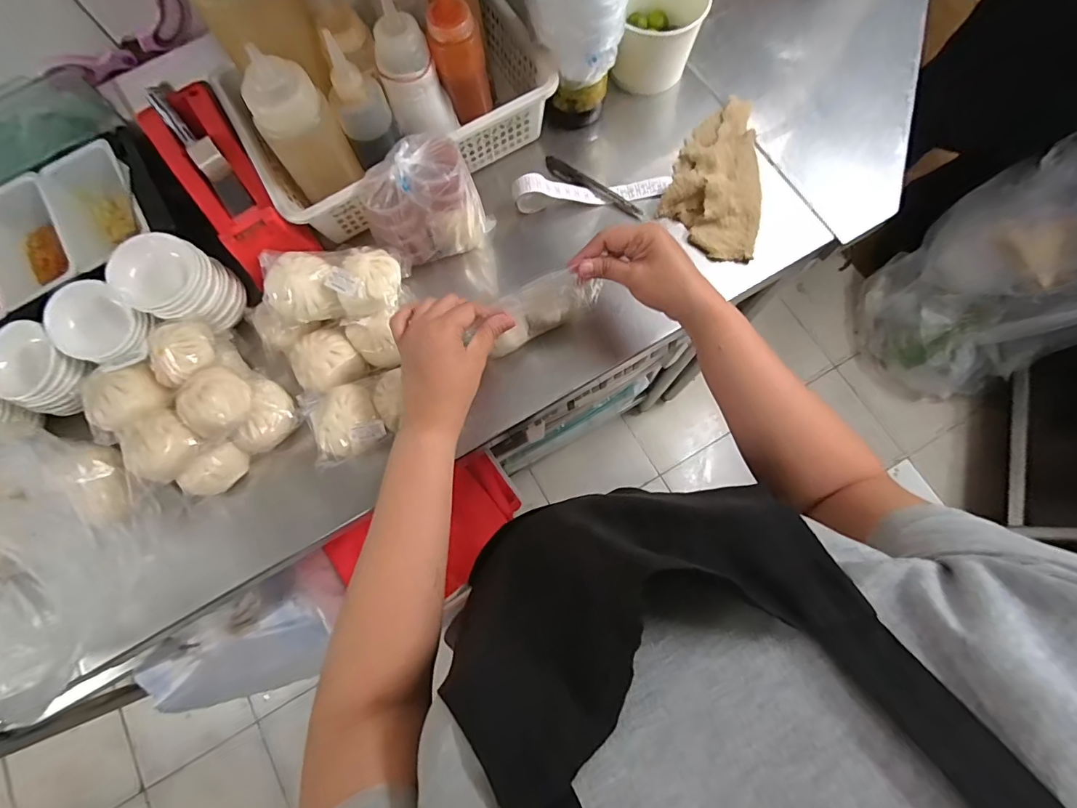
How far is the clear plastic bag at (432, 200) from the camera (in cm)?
46.1
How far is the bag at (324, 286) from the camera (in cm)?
45.0
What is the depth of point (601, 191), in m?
0.525
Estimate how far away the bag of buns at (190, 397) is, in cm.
43.7
